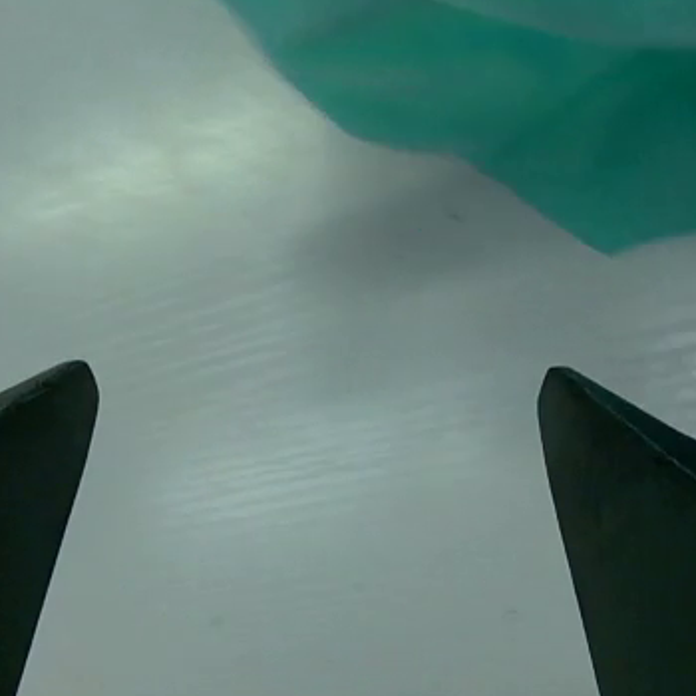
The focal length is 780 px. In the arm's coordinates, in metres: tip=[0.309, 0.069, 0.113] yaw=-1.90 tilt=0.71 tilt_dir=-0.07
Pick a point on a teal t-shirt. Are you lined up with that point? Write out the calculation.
Teal t-shirt: pixel (585, 14)
Spot straight below the gripper: (389, 297)
Error right in the image ≈ 0.051 m
Error up in the image ≈ 0.078 m
Image right, in the arm's axes = (cos(yaw), sin(yaw)) = (cos(-1.90), sin(-1.90)) = (-0.323, -0.946)
Image up, in the arm's axes = (-sin(yaw), cos(yaw)) = (0.946, -0.323)
Move = error right × image right + error up × image up = 0.051 × (-0.323, -0.946) + 0.078 × (0.946, -0.323) = (0.057, -0.073) m
New position = tip + move = (0.309, 0.069) + (0.057, -0.073) = (0.366, -0.004) m
Length of the move = √(0.057² + (-0.073)²) = 0.093 m
Lined up (within 0.02 m)? 0.093 ≥ 0.02, so no
